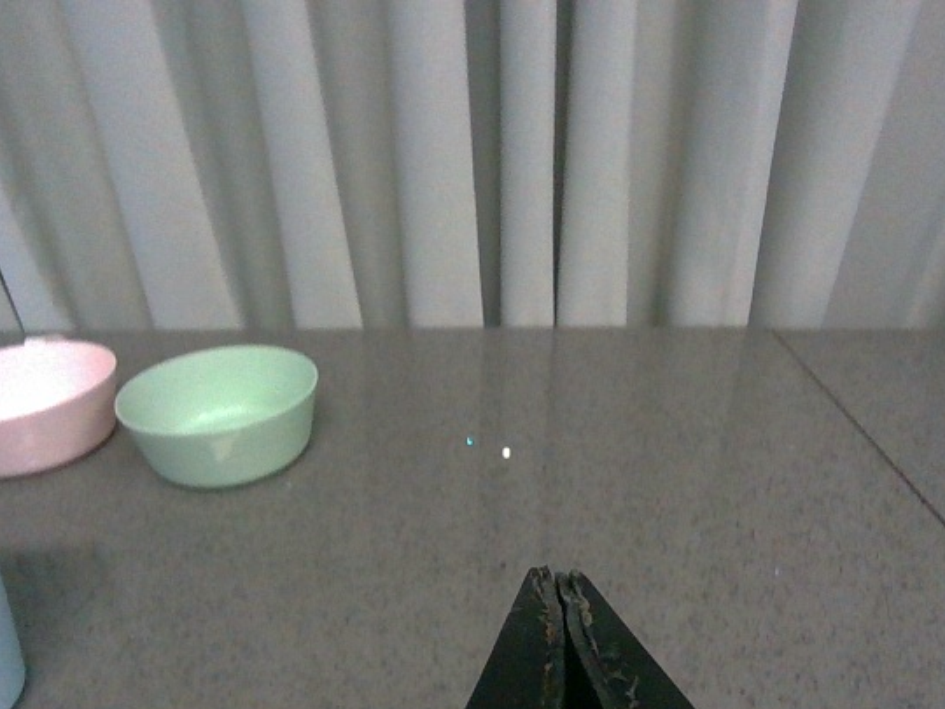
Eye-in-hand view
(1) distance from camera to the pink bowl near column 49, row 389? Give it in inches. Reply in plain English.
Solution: The estimated depth of the pink bowl near column 49, row 389 from the camera is 18.9 in.
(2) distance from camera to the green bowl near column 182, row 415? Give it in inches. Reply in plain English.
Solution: The estimated depth of the green bowl near column 182, row 415 from the camera is 18.1 in.
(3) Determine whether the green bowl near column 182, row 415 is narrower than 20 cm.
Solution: yes
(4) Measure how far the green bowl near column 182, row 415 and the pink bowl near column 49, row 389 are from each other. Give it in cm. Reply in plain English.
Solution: The straight-line distance between the green bowl near column 182, row 415 and the pink bowl near column 49, row 389 is 10.5 cm.
